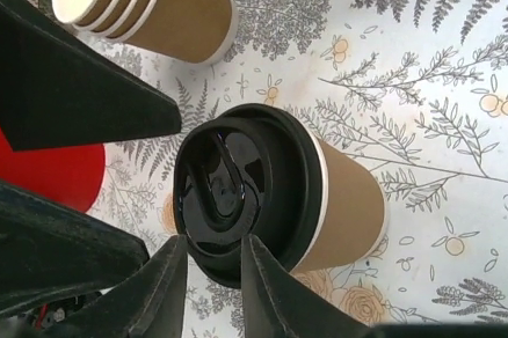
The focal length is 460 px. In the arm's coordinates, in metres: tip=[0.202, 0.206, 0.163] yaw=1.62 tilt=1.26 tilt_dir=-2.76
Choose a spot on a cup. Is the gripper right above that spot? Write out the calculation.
Cup: pixel (254, 174)
Where the gripper would land: (213, 246)
Offset right in the picture ≈ -0.013 m (measured parallel to the ground, though from here the point appears right of the landing spot)
Offset up in the picture ≈ 0.035 m
Picture right, in the arm's axes = (cos(yaw), sin(yaw)) = (cos(1.62), sin(1.62)) = (-0.049, 0.999)
Picture up, in the arm's axes = (-sin(yaw), cos(yaw)) = (-0.999, -0.049)
Move = offset right × picture right + offset up × picture up = -0.013 × (-0.049, 0.999) + 0.035 × (-0.999, -0.049) = (-0.034, -0.015) m
New position = tip + move = (0.202, 0.206) + (-0.034, -0.015) = (0.168, 0.191) m
Length of the move = √((-0.034)² + (-0.015)²) = 0.037 m
Lined up (within 0.02 m)? 0.037 ≥ 0.02, so no
